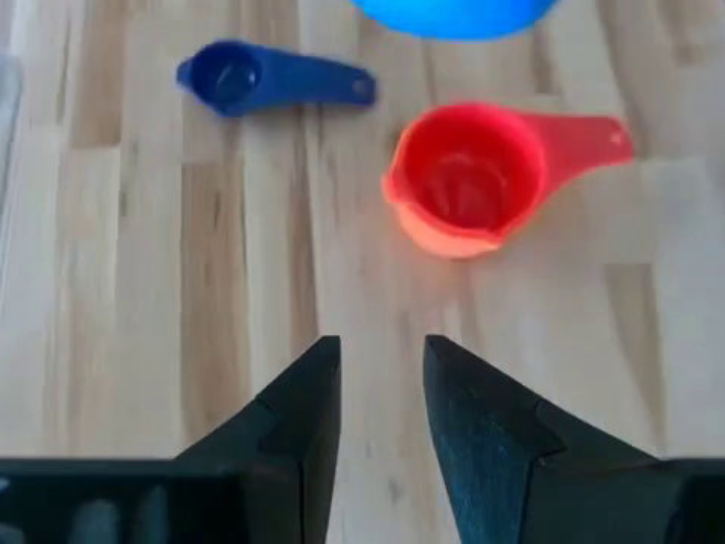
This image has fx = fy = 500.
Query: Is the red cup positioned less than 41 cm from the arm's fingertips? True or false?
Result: true
